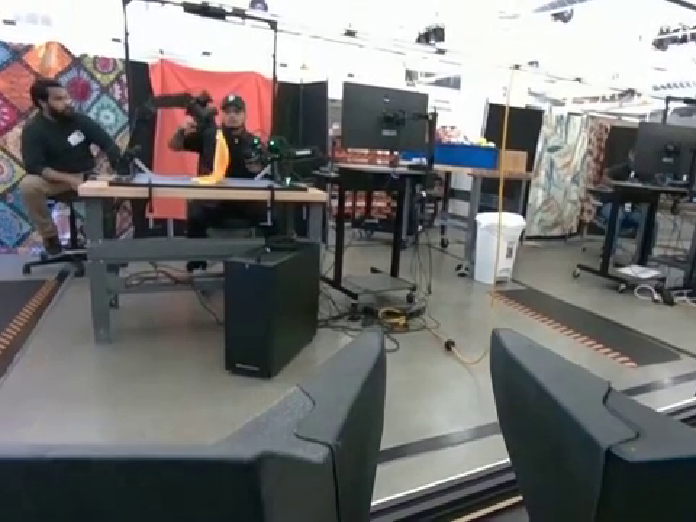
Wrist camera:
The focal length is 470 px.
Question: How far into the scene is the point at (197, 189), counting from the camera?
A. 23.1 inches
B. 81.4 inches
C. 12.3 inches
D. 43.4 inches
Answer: B

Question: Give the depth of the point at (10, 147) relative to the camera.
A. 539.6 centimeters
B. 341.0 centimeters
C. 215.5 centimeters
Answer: B

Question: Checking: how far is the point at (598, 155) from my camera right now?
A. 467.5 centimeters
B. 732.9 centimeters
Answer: A

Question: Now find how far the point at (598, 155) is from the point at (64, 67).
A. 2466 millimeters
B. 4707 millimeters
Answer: B

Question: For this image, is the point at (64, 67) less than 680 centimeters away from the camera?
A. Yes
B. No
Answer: A

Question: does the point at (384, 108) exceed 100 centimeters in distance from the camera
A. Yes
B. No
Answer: A

